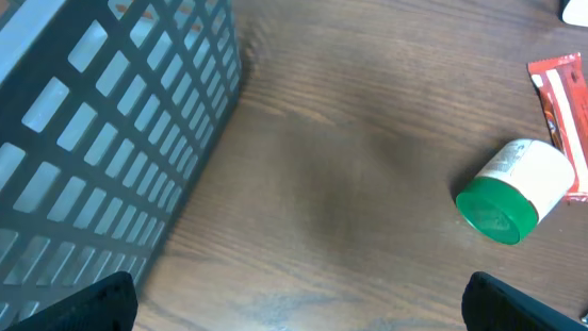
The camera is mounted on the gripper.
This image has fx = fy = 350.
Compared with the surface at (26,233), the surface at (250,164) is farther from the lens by 22.1 centimeters.
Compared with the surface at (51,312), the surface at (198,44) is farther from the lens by 20.1 centimeters.
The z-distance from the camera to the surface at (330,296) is 33.9 centimeters.
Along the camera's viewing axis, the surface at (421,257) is 34.5 centimeters out.
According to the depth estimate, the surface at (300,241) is 36.1 centimeters from the camera.
